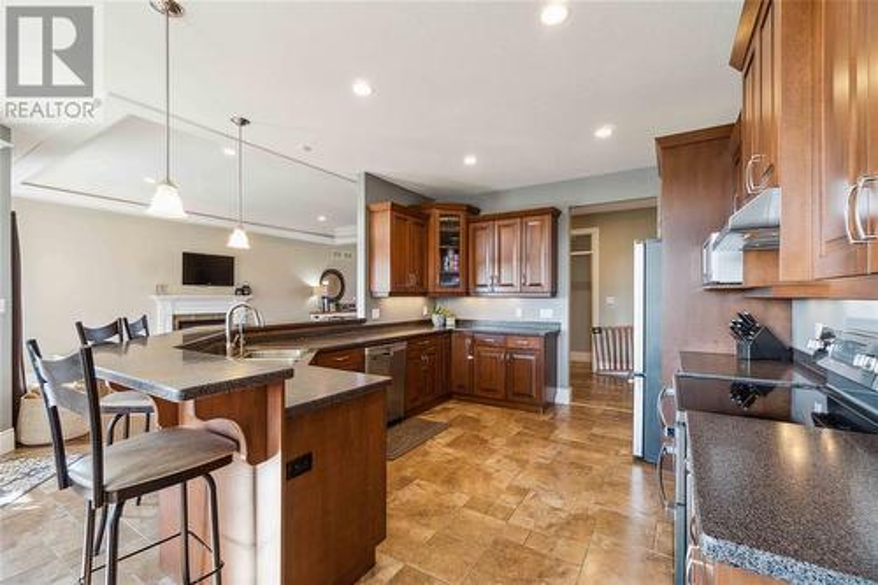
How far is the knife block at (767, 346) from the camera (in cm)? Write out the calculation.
Endpoints: (736, 346), (791, 348)
True size ≈ 35.7 cm
Size in the image = √((791 − 736)² + (348 − 346)²) = 55 px
Focal length ≈ 370 px
Distance from the camera = focal length × true size ÷ size in the image = 370 × 35.7 ÷ 55 = 240.2 cm
